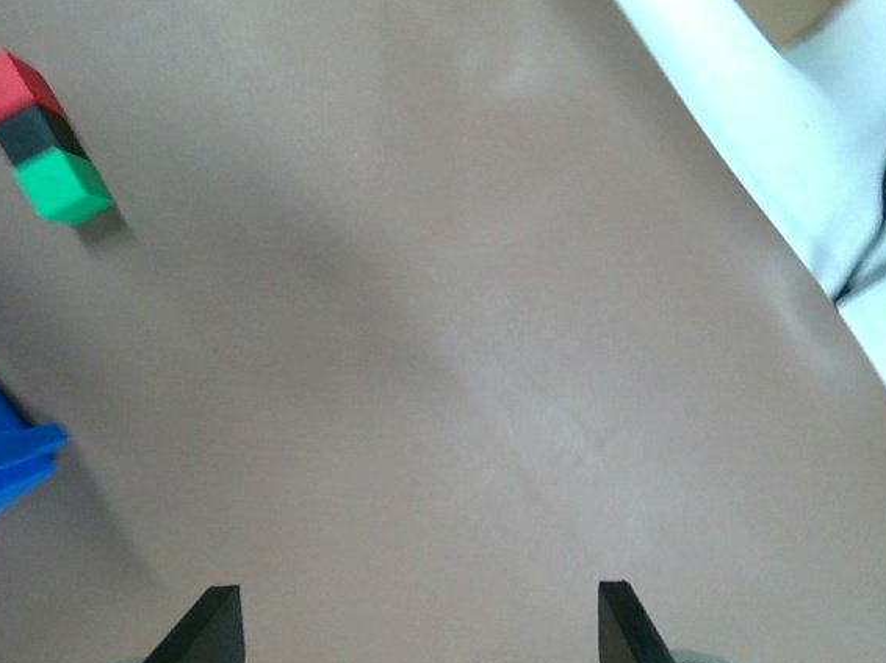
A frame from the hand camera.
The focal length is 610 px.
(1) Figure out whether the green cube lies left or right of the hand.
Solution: Left
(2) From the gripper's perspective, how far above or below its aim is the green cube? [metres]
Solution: Up: 0.158 metres
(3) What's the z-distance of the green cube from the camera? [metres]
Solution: 0.403 metres
